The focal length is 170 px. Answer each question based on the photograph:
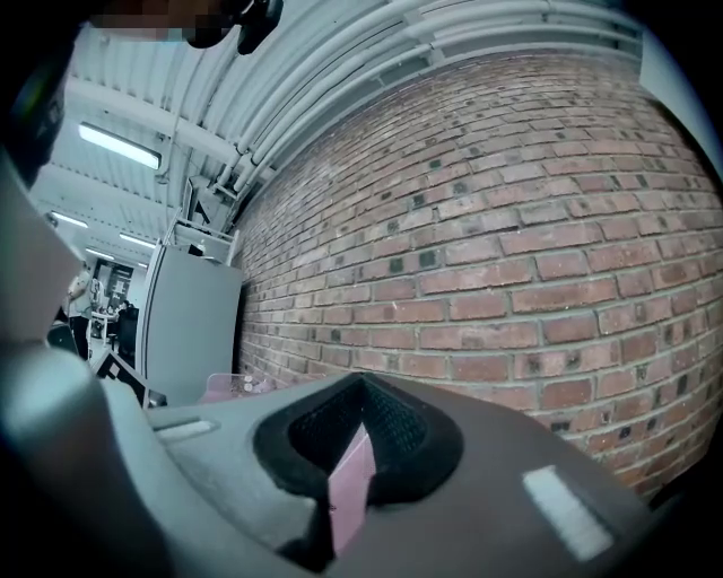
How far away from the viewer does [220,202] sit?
1.607 metres

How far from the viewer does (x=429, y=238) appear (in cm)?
38.4

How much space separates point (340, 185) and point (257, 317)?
79.9 cm

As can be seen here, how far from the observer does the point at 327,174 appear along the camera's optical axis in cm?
74.9

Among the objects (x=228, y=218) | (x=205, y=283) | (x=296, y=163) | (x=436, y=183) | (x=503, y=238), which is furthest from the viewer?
(x=228, y=218)

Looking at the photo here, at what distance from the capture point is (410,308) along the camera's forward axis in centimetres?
37.8

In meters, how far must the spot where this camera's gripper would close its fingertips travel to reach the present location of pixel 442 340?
0.281

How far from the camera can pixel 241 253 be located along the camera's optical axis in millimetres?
1382

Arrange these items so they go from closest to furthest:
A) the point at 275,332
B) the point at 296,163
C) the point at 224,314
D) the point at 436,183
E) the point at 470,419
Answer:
the point at 470,419 → the point at 436,183 → the point at 275,332 → the point at 224,314 → the point at 296,163

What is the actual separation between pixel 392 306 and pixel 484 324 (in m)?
0.203

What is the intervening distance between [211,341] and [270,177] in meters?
1.656

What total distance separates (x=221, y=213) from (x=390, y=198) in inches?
96.47

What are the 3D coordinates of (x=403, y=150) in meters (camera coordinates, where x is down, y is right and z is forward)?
(-0.484, 0.145, 0.492)

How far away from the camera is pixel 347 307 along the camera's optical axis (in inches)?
19.17

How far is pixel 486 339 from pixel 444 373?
106 millimetres

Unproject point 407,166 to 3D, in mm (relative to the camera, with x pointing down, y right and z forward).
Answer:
(-394, 144, 471)

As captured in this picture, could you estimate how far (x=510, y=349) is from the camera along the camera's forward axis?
0.805 ft

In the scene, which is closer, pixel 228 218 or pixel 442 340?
pixel 442 340

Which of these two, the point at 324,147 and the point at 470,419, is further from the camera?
the point at 324,147

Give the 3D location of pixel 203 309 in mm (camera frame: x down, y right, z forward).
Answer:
(116, -882, 749)

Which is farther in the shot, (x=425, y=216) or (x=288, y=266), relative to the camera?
(x=288, y=266)

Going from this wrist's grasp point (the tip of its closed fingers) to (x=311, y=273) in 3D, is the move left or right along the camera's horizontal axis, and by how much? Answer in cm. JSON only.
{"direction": "left", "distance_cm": 18.5}

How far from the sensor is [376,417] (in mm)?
85

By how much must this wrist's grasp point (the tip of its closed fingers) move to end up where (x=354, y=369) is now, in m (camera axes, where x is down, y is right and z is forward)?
(0.161, -0.014, 0.323)

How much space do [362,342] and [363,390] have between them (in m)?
0.344

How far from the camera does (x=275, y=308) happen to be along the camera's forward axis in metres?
0.745

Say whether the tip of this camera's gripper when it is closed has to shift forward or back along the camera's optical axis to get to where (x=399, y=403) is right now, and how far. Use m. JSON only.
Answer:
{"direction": "back", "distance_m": 0.037}
